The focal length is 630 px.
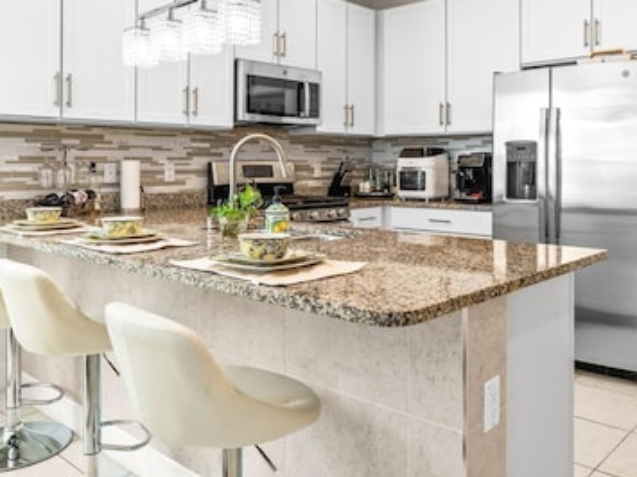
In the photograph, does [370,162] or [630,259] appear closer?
[630,259]

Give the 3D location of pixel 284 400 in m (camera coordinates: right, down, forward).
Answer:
(-0.08, 0.39, 1.54)

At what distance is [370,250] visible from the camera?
6.77 feet

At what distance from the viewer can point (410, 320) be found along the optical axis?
1.18m

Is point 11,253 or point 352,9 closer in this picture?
point 11,253

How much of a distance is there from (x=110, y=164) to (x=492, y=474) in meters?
2.90

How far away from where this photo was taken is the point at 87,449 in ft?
7.05

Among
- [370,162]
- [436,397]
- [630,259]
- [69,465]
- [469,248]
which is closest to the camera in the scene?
[436,397]

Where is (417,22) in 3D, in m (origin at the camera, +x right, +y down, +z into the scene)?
(0.75, -1.64, 4.67)

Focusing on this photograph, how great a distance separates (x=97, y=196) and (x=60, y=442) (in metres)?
1.38

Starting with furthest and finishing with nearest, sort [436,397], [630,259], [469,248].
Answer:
[630,259], [469,248], [436,397]

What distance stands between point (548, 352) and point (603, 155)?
197 centimetres

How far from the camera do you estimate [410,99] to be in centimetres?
477

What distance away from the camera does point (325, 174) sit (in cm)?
509

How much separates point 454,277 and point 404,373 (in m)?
0.27

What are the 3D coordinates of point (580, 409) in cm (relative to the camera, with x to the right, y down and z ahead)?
(127, 83, 305)

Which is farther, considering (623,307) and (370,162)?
(370,162)

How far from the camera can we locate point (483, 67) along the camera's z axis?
431cm

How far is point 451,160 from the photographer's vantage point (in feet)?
16.0

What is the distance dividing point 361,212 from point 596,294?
5.50 feet

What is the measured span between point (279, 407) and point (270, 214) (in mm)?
835

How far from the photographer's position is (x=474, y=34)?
434 cm

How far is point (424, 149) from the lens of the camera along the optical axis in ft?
15.5
